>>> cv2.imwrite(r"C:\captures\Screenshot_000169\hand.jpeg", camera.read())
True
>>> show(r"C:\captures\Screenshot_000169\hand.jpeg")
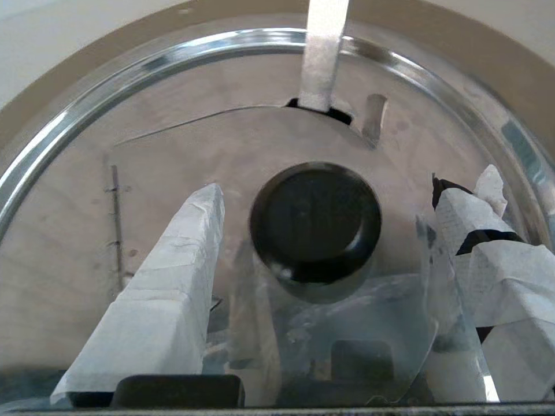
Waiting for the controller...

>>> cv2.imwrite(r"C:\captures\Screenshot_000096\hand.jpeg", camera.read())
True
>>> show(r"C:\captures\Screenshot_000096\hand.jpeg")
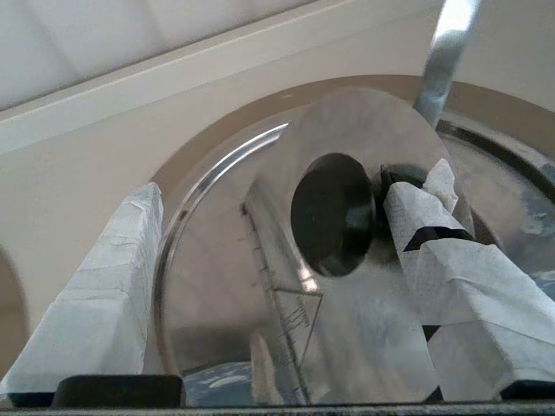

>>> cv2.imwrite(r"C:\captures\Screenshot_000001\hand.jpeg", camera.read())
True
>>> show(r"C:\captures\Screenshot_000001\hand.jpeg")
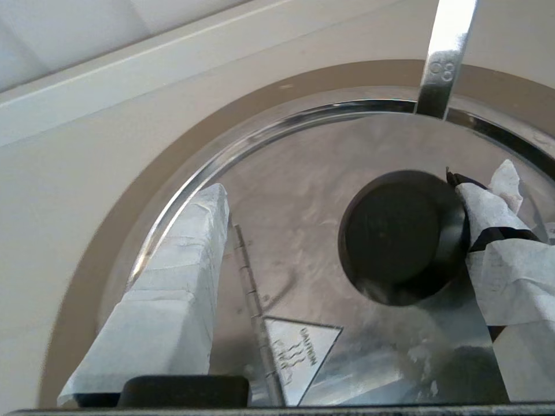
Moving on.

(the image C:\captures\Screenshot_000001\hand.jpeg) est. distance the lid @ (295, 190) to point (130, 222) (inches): 3.7
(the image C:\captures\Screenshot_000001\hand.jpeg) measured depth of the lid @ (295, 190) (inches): 7.8
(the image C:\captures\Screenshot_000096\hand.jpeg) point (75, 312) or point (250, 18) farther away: point (250, 18)
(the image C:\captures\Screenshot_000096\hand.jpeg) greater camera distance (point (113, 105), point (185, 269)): point (113, 105)
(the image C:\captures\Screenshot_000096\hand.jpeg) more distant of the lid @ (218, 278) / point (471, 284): lid @ (218, 278)
